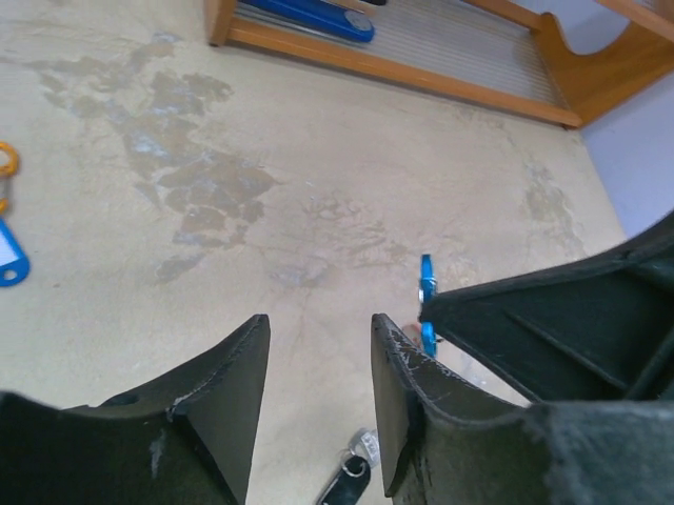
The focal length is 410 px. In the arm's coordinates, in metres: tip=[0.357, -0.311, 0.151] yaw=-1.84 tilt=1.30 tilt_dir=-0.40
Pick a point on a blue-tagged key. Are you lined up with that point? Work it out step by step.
Blue-tagged key: at (15, 265)
Going straight down, the gripper lands at: (232, 376)
Gap right in the image: about -0.127 m
Gap up in the image: about 0.049 m
Image right, in the arm's axes = (cos(yaw), sin(yaw)) = (cos(-1.84), sin(-1.84)) = (-0.266, -0.964)
Image up, in the arm's axes = (-sin(yaw), cos(yaw)) = (0.964, -0.266)
Move = gap right * image right + gap up * image up = -0.127 * (-0.266, -0.964) + 0.049 * (0.964, -0.266) = (0.081, 0.109) m
Goal = tip + move = (0.357, -0.311) + (0.081, 0.109) = (0.438, -0.202) m
Length of the move = sqrt(0.081^2 + 0.109^2) = 0.136 m
Lined up (within 0.02 m)? 0.136 >= 0.02, so no
